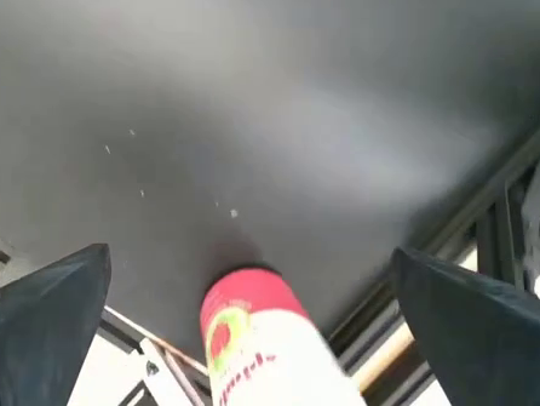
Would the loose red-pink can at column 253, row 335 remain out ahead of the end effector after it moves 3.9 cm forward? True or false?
true
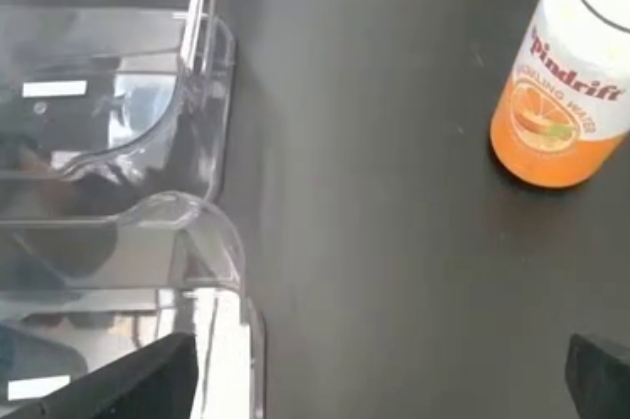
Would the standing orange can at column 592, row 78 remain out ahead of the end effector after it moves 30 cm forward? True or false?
false
